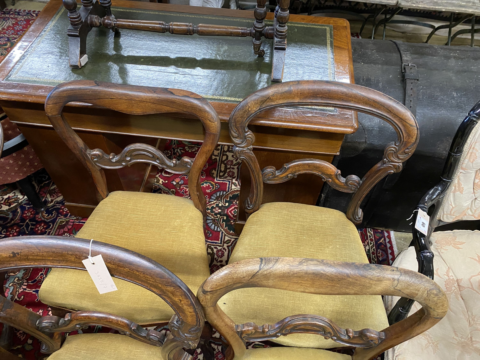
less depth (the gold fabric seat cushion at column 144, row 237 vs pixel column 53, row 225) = gold fabric seat cushion at column 144, row 237
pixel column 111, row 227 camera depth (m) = 1.24
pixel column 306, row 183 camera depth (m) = 1.53
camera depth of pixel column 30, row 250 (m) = 0.77
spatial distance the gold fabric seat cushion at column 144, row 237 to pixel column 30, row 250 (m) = 0.47
